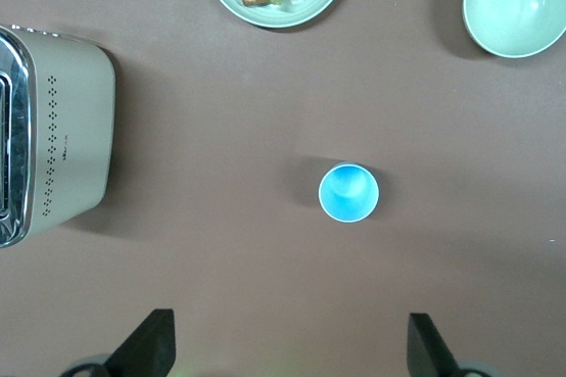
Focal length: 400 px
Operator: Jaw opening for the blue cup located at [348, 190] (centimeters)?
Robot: 8.5
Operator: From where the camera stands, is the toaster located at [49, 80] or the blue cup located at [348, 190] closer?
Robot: toaster
